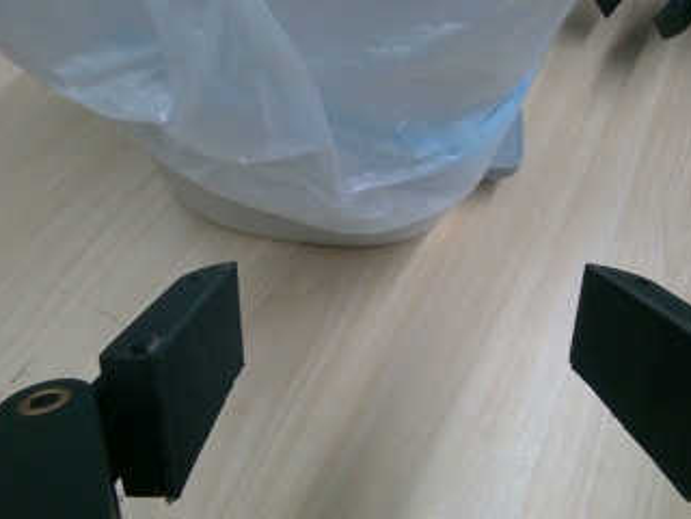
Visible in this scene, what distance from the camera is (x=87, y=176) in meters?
0.30

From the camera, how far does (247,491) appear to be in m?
0.21

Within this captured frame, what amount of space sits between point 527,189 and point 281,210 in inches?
7.03

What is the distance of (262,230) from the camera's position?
26.6 cm

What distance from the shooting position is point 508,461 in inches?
8.45

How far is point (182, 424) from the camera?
0.245 feet

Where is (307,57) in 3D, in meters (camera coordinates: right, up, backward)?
(-0.010, 0.056, -0.132)

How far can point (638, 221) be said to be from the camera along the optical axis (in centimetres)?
27.8

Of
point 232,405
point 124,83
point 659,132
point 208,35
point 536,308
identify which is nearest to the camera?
point 208,35

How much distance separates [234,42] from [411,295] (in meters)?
0.17

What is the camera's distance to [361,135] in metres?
0.16

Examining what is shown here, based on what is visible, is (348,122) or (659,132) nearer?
(348,122)

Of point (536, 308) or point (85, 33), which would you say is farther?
point (536, 308)

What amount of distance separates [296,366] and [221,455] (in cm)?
5.3

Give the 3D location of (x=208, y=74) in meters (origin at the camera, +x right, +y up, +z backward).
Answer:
(-0.036, 0.049, -0.125)

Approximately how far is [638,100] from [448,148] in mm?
237

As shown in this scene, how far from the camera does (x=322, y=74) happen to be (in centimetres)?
13.7
